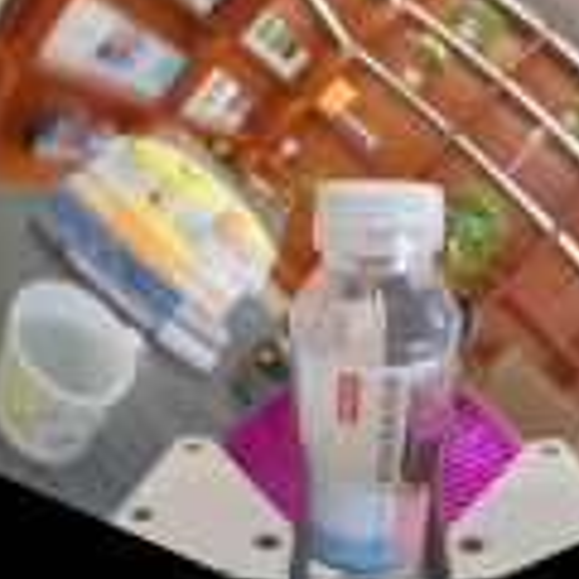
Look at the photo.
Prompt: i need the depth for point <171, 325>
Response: about 39.7 centimeters

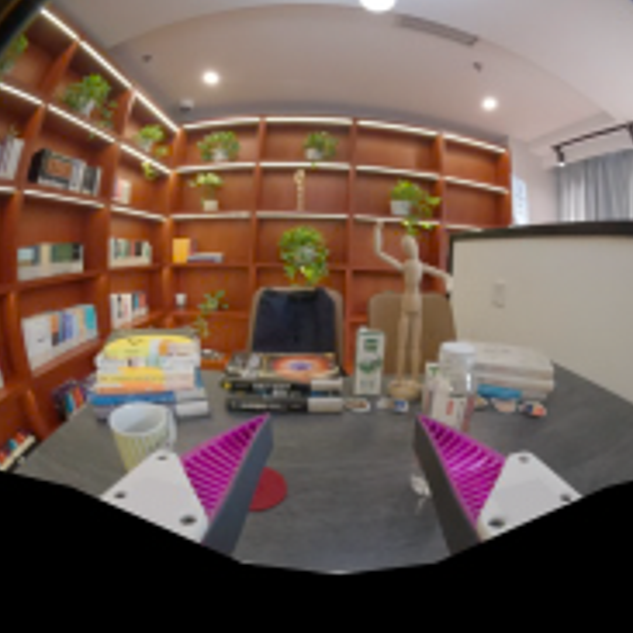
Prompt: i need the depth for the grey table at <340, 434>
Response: about 47.5 centimeters

